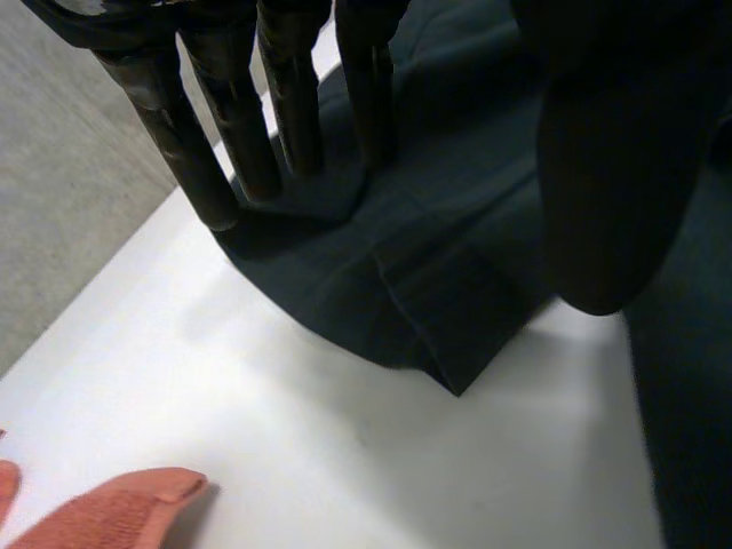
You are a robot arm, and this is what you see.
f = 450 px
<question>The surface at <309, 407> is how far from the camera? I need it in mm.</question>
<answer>About 187 mm.</answer>
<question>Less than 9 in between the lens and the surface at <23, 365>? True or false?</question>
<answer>False.</answer>
